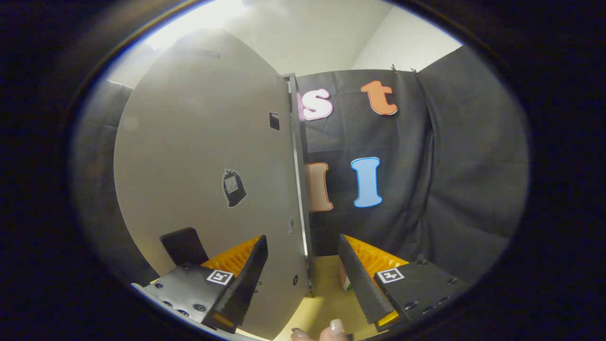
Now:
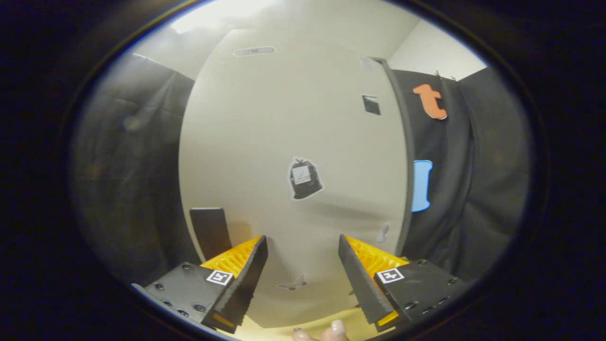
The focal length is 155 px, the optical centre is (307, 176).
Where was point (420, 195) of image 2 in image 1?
[367, 191]
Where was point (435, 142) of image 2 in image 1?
[382, 138]
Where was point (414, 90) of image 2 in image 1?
[361, 89]
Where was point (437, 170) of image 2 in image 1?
[387, 166]
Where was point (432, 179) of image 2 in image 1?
[381, 175]
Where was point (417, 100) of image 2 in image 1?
[364, 98]
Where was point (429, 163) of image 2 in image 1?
[375, 159]
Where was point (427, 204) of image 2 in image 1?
[379, 200]
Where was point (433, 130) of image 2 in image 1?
[381, 126]
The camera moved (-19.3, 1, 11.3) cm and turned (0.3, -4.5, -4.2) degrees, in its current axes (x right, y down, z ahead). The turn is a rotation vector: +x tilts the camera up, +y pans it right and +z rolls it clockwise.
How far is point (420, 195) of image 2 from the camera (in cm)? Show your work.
In image 1: (367, 191)
Lens distortion: too large to triangulate
Depth ≈ 63.4 cm
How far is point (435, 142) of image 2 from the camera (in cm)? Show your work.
In image 1: (382, 138)
Lens distortion: too large to triangulate
Depth ≈ 57.6 cm
